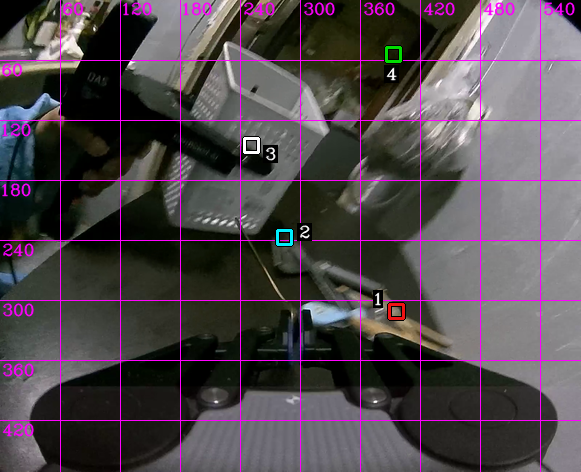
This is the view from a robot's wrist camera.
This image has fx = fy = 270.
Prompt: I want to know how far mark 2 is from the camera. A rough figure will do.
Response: Roughly 33 cm

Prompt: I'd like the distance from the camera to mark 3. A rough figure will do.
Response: Roughly 21 cm

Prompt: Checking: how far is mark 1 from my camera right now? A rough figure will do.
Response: Roughly 32 cm

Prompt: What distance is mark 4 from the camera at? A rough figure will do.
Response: Roughly 153 cm

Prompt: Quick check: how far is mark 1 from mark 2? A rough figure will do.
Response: Roughly 17 cm

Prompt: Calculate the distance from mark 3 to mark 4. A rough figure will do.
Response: Roughly 209 cm

